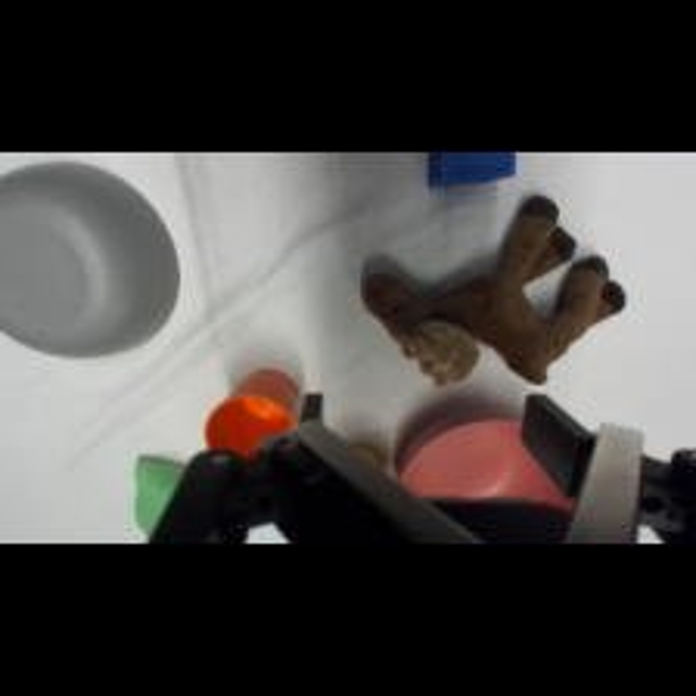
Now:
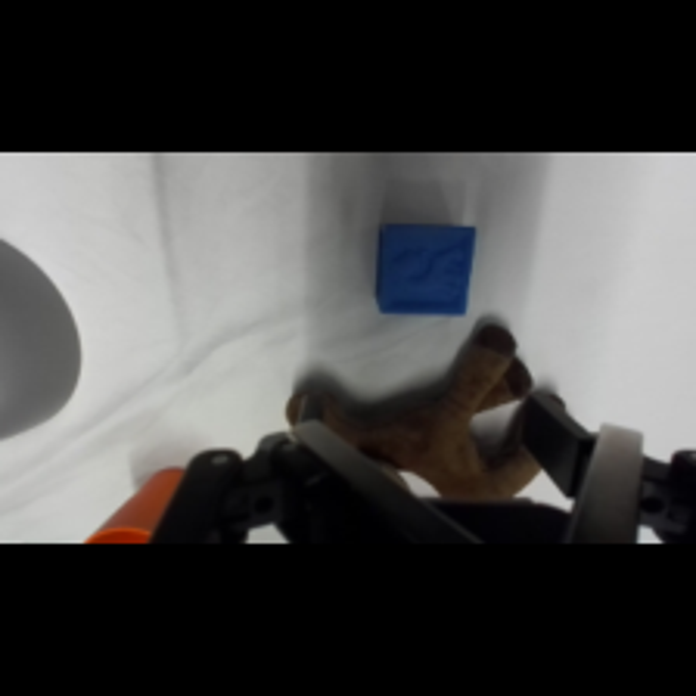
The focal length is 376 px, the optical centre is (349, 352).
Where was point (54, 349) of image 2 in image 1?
[161, 263]
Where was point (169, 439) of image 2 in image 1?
[258, 341]
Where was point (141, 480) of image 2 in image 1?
[236, 383]
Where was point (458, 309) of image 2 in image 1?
[508, 170]
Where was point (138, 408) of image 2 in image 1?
[230, 315]
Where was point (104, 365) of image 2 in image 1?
[199, 278]
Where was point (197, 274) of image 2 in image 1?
[273, 184]
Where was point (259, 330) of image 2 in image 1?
[329, 230]
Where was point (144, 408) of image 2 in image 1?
[235, 314]
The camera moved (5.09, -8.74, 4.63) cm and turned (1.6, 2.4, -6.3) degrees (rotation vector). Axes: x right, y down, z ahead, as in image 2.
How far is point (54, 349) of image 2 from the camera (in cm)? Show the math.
In image 1: (161, 263)
Lens distortion: small
With the camera's turn undone = (161, 263) rotated by (-1.6, -2.4, 6.3) degrees = (153, 251)
Shift in x = 153 - 54 = 99 px
Pixels from centre = 153 - 349 = -196 px
Depth = (focal length * move right - pixels from centre * move ahead) / shift = (376 * 5.09 - (-196) * 4.63) / 99 = (1913.84 - (-907.48)) / 99 = 2821.32 / 99 = 28.5 cm
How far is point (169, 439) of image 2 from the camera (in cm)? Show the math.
In image 1: (258, 341)
Lens distortion: small
With the camera's turn undone = (258, 341) rotated by (-1.6, -2.4, 6.3) degrees = (242, 341)
Shift in y = 341 - 439 = -98 px
Pixels from centre = 341 - 352 = -11 px
Depth = (focal length * move down - pixels from centre * move ahead) / shift = (376 * (-8.74) - (-11) * 4.63) / (-98) = (-3286.24 - (-50.93)) / (-98) = -3235.31 / (-98) = 33.0 cm
